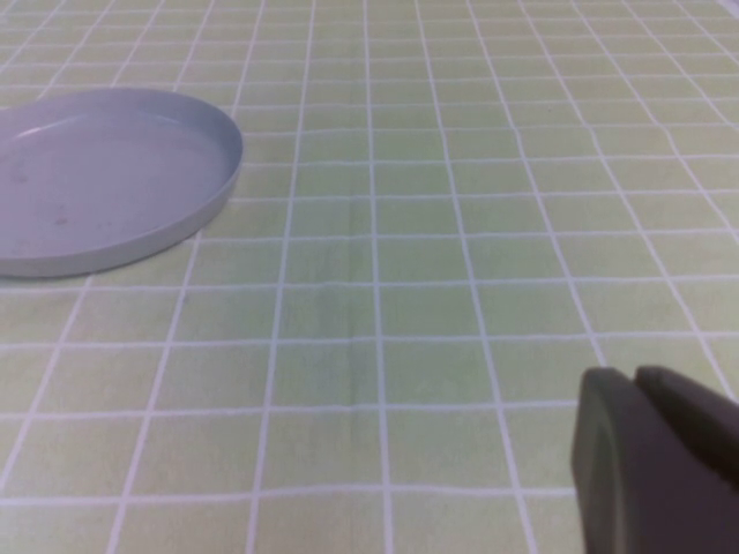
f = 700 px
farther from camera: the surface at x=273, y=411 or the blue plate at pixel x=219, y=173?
The blue plate at pixel x=219, y=173
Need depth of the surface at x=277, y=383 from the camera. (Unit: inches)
Approx. 12.8 inches
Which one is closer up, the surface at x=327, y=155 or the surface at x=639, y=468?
The surface at x=639, y=468
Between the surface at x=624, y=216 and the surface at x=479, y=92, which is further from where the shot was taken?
The surface at x=479, y=92
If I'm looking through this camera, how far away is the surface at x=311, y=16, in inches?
Approx. 27.1 inches
